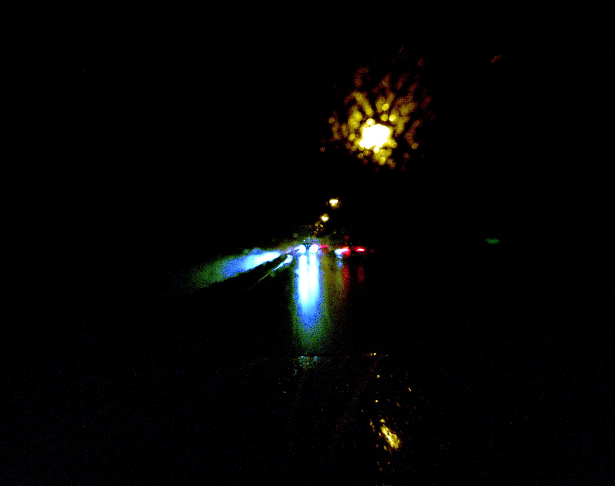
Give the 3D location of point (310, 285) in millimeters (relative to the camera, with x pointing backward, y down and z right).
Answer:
(-8510, 1585, 75)

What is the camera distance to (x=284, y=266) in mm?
15814

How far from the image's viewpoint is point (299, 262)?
732 inches

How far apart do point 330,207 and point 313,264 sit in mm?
6913

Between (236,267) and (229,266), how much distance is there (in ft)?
3.01

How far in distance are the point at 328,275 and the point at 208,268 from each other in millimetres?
5747

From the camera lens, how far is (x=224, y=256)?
880 cm

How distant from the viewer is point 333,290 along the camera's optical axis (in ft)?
24.9

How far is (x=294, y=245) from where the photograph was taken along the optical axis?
46343 millimetres

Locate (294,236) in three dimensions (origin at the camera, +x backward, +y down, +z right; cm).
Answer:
(-4741, -187, -320)

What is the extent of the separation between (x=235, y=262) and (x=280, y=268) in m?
5.03

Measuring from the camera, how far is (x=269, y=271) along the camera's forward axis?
12301mm

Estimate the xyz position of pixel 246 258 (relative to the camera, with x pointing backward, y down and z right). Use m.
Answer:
(-11.48, 0.68, -3.29)

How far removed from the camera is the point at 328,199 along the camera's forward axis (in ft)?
57.1

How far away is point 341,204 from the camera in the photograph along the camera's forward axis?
1974 cm

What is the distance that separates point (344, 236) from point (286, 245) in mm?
15677

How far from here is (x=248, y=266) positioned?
11.8 metres
